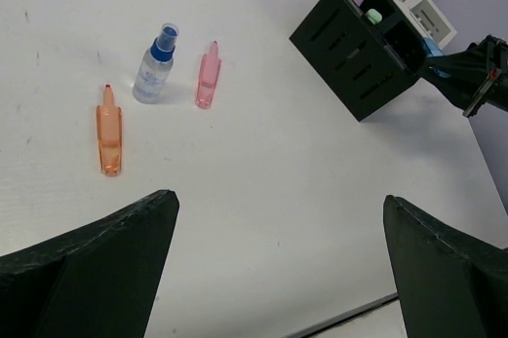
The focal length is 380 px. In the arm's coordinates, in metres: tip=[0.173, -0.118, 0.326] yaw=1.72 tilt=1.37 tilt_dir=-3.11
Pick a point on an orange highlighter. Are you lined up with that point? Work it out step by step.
Orange highlighter: pixel (108, 113)
Going straight down, the gripper lands at: (131, 288)
Offset right in the image ~ -0.064 m
Offset up in the image ~ 0.188 m
Image right, in the arm's axes = (cos(yaw), sin(yaw)) = (cos(1.72), sin(1.72)) = (-0.149, 0.989)
Image up, in the arm's axes = (-sin(yaw), cos(yaw)) = (-0.989, -0.149)
Move = offset right * image right + offset up * image up = -0.064 * (-0.149, 0.989) + 0.188 * (-0.989, -0.149) = (-0.176, -0.091) m
Goal = tip + move = (0.173, -0.118) + (-0.176, -0.091) = (-0.003, -0.209) m
Distance to move = sqrt((-0.176)**2 + (-0.091)**2) = 0.198 m
Lined up (within 0.02 m)? 0.198 >= 0.02, so no
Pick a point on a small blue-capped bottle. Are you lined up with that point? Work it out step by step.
Small blue-capped bottle: pixel (158, 61)
Going straight down, the gripper lands at: (131, 288)
Offset right in the image ~ -0.031 m, after correcting for the viewing angle (in raw pixels, the point is right of the landing spot)
Offset up in the image ~ 0.220 m
Image right, in the arm's axes = (cos(yaw), sin(yaw)) = (cos(1.72), sin(1.72)) = (-0.149, 0.989)
Image up, in the arm's axes = (-sin(yaw), cos(yaw)) = (-0.989, -0.149)
Move = offset right * image right + offset up * image up = -0.031 * (-0.149, 0.989) + 0.220 * (-0.989, -0.149) = (-0.213, -0.063) m
Goal = tip + move = (0.173, -0.118) + (-0.213, -0.063) = (-0.040, -0.181) m
Distance to move = sqrt((-0.213)**2 + (-0.063)**2) = 0.222 m
Lined up (within 0.02 m)? 0.222 >= 0.02, so no
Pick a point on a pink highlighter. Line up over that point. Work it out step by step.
Pink highlighter: pixel (210, 66)
Going straight down, the gripper lands at: (131, 288)
Offset right in the image ~ 0.044 m
Offset up in the image ~ 0.298 m
Image right, in the arm's axes = (cos(yaw), sin(yaw)) = (cos(1.72), sin(1.72)) = (-0.149, 0.989)
Image up, in the arm's axes = (-sin(yaw), cos(yaw)) = (-0.989, -0.149)
Move = offset right * image right + offset up * image up = 0.044 * (-0.149, 0.989) + 0.298 * (-0.989, -0.149) = (-0.301, -0.001) m
Goal = tip + move = (0.173, -0.118) + (-0.301, -0.001) = (-0.128, -0.119) m
Distance to move = sqrt((-0.301)**2 + (-0.001)**2) = 0.301 m
Lined up already (within 0.02 m)? 0.301 >= 0.02, so no
